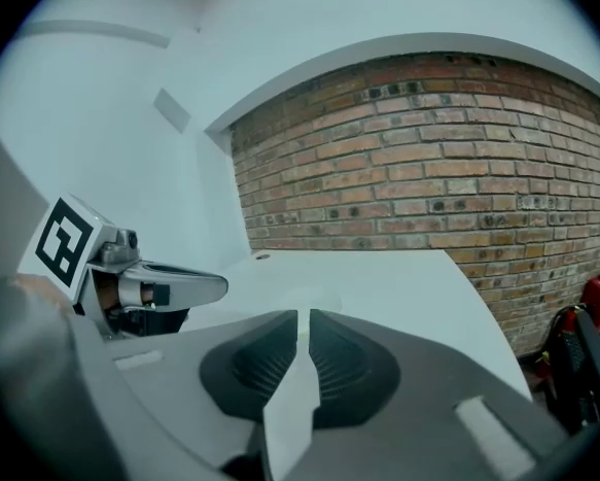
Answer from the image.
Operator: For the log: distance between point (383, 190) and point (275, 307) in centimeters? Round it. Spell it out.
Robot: Forty-nine centimetres.
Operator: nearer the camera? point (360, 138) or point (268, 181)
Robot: Point (360, 138).
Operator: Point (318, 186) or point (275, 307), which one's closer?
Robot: Point (275, 307).
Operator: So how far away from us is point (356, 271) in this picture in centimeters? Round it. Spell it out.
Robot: Forty-two centimetres.
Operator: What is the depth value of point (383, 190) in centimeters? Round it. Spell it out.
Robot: Forty-seven centimetres.
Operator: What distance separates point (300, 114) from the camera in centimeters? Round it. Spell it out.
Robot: Fifty-three centimetres.
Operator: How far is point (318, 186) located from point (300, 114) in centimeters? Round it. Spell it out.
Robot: Thirty-one centimetres.
